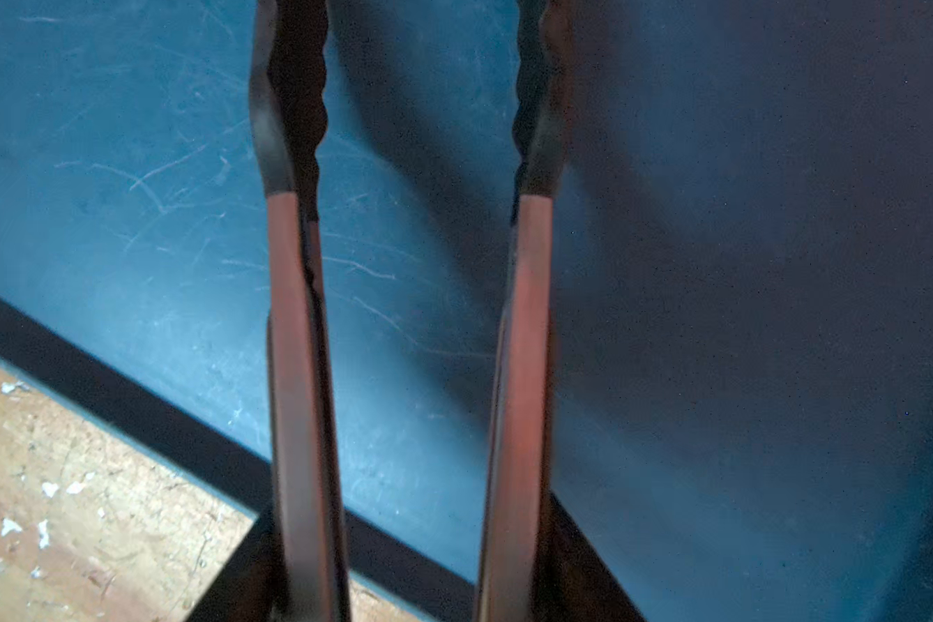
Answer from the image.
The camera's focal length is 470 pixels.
> Advancing 60 mm: do the gripper fingertips pass the blue tray at pixel (830, 199)? Answer in JSON.
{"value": false}
> What lateral direction should the gripper take to retreat from the blue tray at pixel (830, 199)? Answer in JSON.
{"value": "left"}
> Should the gripper go down or up in the frame to widen its gap from the blue tray at pixel (830, 199)? Answer in JSON.
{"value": "down"}
